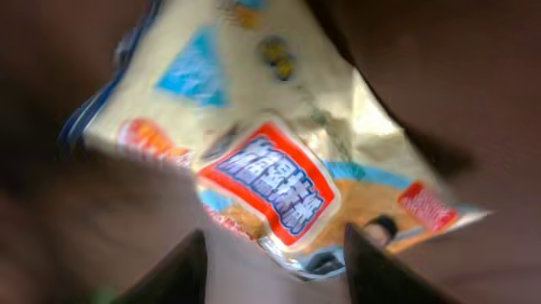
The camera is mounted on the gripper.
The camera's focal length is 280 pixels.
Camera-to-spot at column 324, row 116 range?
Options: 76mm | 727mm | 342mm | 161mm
161mm
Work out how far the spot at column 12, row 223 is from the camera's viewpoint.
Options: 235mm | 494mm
235mm
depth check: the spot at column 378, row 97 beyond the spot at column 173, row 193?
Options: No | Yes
No
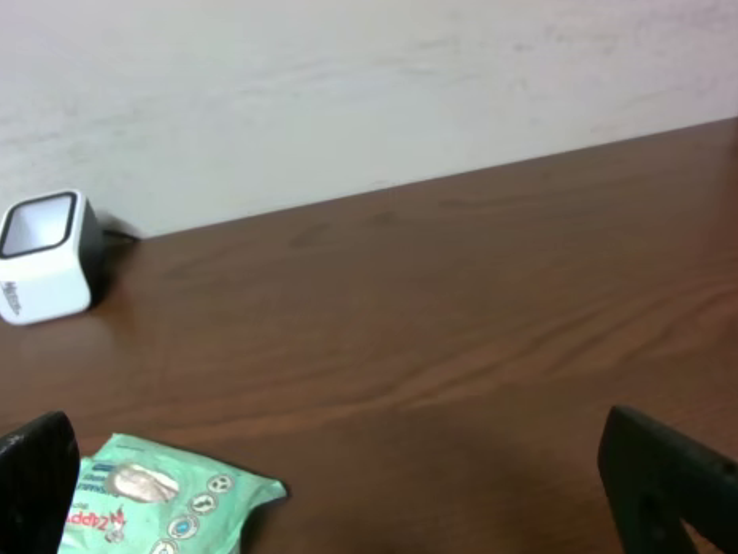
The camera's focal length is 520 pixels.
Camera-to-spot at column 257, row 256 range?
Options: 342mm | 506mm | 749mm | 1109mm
506mm
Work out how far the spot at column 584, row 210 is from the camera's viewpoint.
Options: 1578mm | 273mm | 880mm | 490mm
490mm
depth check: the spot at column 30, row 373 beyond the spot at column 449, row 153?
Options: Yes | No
No
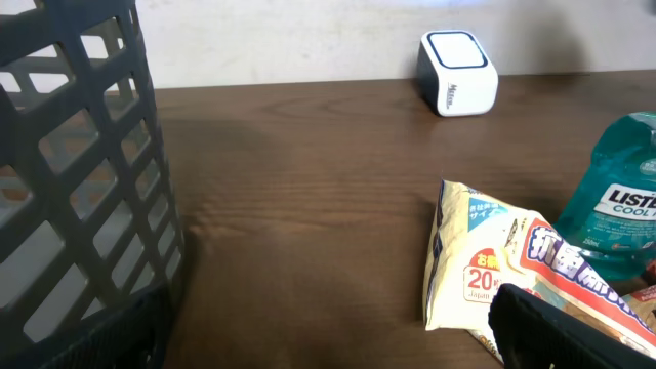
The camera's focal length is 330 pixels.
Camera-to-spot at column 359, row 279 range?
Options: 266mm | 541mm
266mm
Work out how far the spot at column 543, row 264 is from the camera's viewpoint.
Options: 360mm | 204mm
204mm
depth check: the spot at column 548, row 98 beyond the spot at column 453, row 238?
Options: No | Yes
Yes
